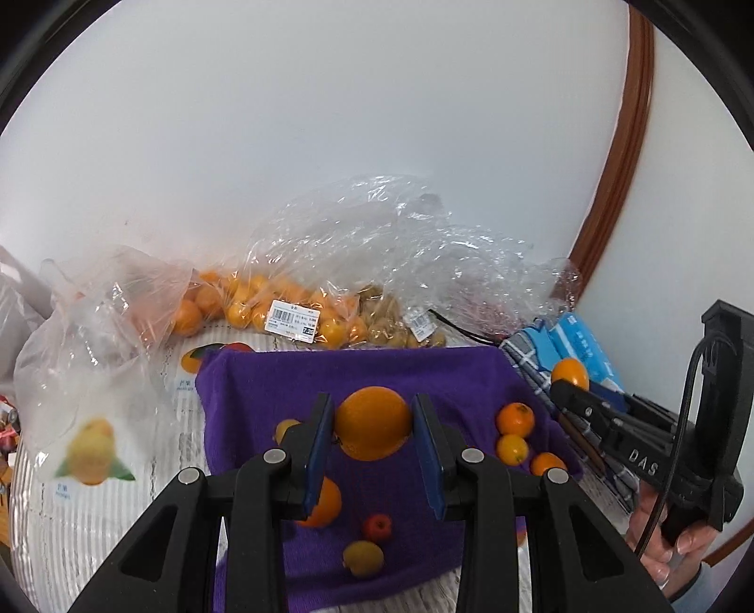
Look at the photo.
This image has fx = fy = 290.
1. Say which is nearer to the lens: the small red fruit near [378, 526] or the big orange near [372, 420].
The big orange is the nearer one.
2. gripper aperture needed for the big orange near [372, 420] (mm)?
Looks like 31 mm.
